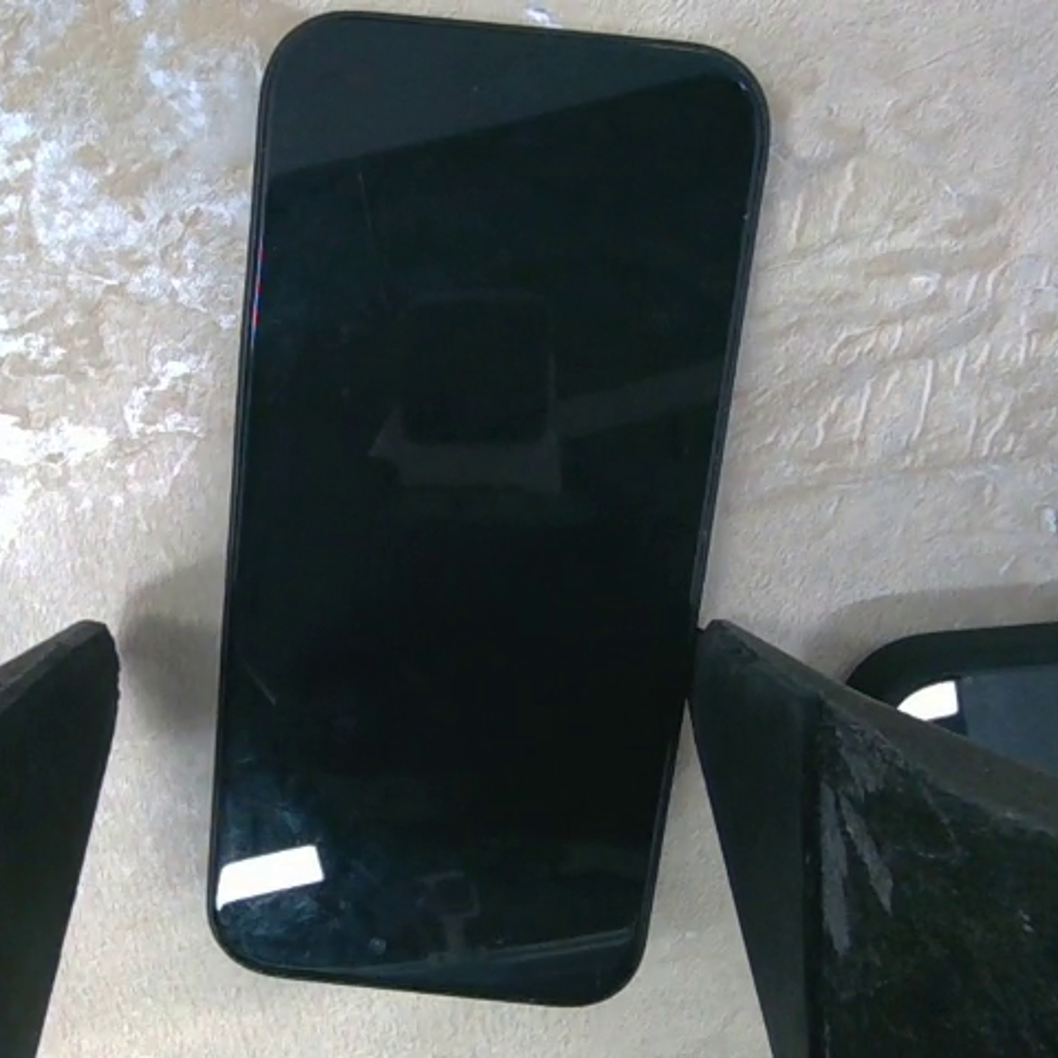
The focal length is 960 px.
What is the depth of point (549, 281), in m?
0.136
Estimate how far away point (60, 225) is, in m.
0.144
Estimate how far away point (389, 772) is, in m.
0.151
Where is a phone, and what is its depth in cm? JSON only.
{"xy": [514, 170], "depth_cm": 13.4}
